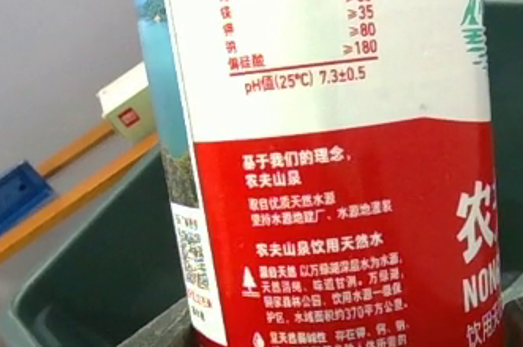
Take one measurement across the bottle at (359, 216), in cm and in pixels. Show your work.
True span: about 5.5 cm
Opposite edges: (175, 229), (497, 207)
Apparent span = sqrt((497 - 175)^2 + (229 - 207)^2) = 323 px
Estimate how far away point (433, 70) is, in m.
0.103
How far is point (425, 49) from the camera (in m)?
0.101
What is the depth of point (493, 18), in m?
0.340
